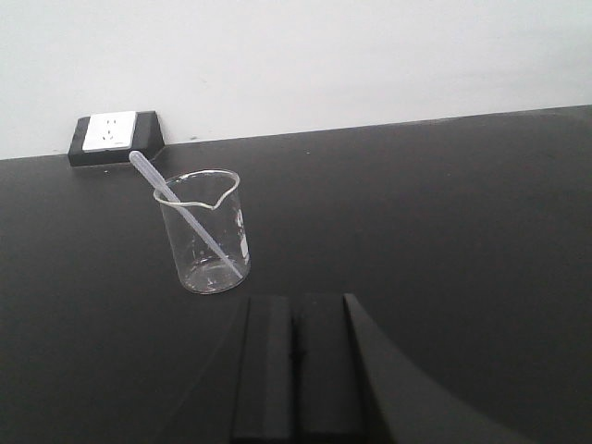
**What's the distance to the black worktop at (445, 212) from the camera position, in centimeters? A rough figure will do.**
52 centimeters

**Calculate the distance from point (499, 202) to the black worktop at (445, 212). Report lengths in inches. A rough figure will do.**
3 inches

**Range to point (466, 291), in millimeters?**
391 millimeters

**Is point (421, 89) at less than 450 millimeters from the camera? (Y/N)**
N

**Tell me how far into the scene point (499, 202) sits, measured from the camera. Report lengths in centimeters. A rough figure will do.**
53 centimeters

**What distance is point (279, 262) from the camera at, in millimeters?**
463 millimeters

